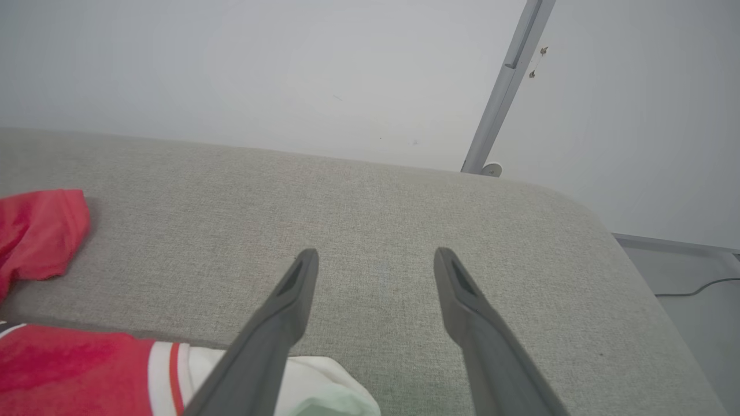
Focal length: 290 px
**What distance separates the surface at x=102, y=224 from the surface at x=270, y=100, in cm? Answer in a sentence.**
A string stretched from the surface at x=102, y=224 to the surface at x=270, y=100 would measure 31.6 centimetres.

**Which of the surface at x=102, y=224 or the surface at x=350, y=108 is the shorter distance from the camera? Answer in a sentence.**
Of the surface at x=102, y=224 and the surface at x=350, y=108, the shallower in depth is the surface at x=102, y=224.

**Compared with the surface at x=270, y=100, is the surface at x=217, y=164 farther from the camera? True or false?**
False

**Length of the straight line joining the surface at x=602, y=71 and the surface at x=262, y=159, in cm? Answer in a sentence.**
Between the surface at x=602, y=71 and the surface at x=262, y=159, the distance is 57.4 centimetres.

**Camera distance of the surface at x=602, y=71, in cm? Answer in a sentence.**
The surface at x=602, y=71 lies at roughly 47.5 centimetres from the camera.

